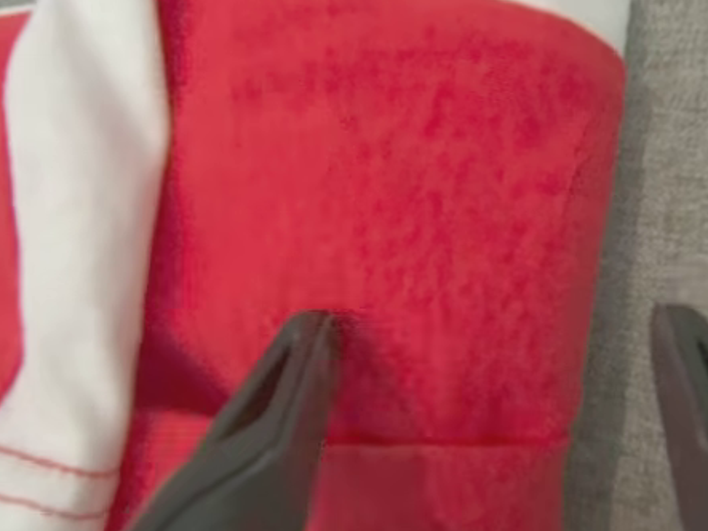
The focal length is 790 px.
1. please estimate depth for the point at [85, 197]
0.117 meters
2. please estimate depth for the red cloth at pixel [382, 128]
0.109 meters
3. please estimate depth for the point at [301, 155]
0.113 meters
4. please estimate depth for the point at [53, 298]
0.117 meters
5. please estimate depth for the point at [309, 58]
0.113 meters
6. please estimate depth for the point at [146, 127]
0.118 meters
